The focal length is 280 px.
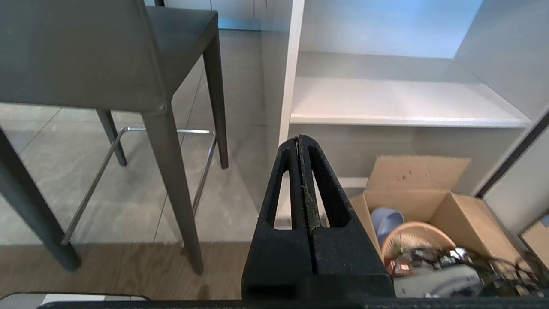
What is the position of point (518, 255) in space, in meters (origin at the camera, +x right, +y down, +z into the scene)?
(0.592, 0.245, 0.669)

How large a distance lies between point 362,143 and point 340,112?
0.52m

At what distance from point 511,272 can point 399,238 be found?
23.3 centimetres

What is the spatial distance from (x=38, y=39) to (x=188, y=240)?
497 mm

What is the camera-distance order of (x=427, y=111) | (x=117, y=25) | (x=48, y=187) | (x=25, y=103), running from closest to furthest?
(x=117, y=25) → (x=25, y=103) → (x=427, y=111) → (x=48, y=187)

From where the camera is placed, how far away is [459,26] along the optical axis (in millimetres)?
822

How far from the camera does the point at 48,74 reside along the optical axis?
39.7cm

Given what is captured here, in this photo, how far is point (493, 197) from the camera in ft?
2.58

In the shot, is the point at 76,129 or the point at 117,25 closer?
the point at 117,25

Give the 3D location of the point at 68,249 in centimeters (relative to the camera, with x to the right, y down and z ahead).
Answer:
(-56.2, 25.6, 74.3)

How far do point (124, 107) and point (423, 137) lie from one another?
100.9cm

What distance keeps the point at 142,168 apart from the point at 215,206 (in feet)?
1.17

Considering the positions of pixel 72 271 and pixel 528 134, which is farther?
pixel 72 271

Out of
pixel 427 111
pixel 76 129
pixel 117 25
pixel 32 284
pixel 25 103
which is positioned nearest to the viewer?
pixel 117 25

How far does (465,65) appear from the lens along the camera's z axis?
0.84 metres

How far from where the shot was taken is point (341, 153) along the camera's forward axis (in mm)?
1045

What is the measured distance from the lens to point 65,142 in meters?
1.17

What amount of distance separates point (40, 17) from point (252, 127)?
1009mm

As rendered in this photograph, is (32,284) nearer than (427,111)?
No

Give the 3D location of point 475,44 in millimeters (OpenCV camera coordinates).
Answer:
(584, -324, 804)

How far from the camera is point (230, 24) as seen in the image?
2.21 metres

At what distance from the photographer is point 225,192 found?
103.4cm

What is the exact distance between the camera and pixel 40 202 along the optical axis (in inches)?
24.96
